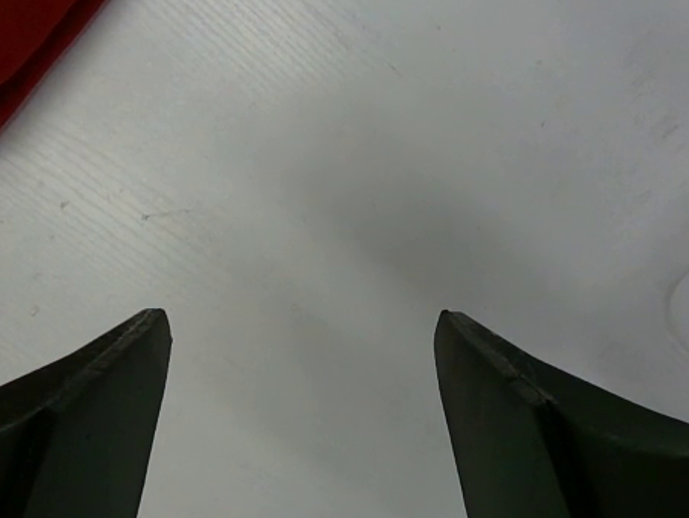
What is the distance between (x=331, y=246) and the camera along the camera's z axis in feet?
0.853

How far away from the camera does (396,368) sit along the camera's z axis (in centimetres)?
27.7

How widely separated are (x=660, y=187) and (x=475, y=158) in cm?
8.2

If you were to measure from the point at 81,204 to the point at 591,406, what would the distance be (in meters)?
0.220

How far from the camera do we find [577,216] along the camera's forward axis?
0.870 ft

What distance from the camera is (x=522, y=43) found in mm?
244

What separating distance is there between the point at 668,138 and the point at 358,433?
0.187 metres

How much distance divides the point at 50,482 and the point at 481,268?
21.5cm

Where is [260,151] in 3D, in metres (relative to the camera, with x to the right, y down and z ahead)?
(-0.035, -0.045, 0.247)

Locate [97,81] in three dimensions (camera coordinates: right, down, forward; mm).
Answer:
(-100, -72, 233)

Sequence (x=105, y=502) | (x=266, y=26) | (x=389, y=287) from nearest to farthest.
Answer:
1. (x=105, y=502)
2. (x=266, y=26)
3. (x=389, y=287)

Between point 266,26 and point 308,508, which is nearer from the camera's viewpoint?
point 266,26

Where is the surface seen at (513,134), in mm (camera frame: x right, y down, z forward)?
(70, -52, 253)

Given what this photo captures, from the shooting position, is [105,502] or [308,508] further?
[308,508]

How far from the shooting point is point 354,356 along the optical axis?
274 mm

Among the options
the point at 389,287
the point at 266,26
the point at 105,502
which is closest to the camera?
the point at 105,502

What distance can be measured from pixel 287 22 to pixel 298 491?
214 mm

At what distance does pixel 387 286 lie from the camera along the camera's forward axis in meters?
0.267

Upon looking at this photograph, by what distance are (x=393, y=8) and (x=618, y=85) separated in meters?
0.099

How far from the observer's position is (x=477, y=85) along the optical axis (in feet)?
0.810

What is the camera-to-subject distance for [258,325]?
0.267 meters

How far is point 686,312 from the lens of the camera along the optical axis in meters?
0.272

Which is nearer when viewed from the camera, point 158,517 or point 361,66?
point 361,66
